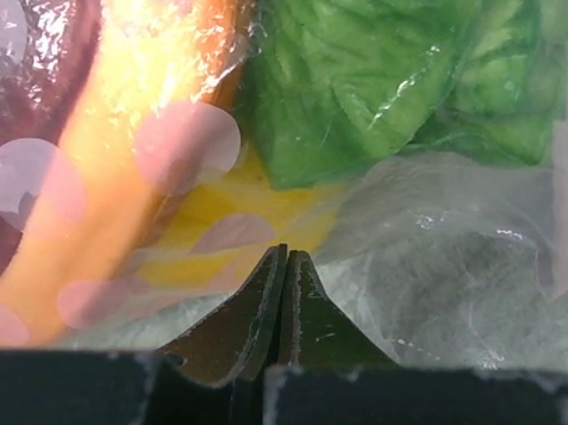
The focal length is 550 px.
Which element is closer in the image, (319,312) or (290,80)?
(319,312)

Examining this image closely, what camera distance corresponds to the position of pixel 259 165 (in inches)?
6.50

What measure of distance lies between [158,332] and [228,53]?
0.563ft

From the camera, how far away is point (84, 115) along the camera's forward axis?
150mm

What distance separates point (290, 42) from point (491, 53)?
0.060m

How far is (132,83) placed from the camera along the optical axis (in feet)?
0.474

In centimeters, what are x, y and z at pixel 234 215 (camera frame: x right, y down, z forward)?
(-1.6, 0.1, 17.7)

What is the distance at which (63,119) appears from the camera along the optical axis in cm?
15.2

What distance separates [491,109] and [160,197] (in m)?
0.102

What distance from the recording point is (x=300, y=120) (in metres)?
0.156

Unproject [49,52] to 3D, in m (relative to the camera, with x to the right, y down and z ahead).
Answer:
(-0.062, -0.042, 0.146)

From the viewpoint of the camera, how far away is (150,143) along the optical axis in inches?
5.78

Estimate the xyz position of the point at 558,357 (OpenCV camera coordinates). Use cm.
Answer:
(12.0, 6.3, 23.4)

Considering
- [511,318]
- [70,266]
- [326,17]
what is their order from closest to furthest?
[326,17] < [70,266] < [511,318]

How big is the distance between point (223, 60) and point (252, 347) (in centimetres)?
8.4

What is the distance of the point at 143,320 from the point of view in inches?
10.79

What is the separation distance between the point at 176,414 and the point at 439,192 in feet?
0.691

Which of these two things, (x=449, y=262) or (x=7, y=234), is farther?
(x=449, y=262)

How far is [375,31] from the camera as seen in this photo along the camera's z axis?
5.78 inches

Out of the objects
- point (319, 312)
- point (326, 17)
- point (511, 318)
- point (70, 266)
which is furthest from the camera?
point (511, 318)

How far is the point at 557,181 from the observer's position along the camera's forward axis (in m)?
0.232

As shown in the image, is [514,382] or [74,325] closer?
[514,382]
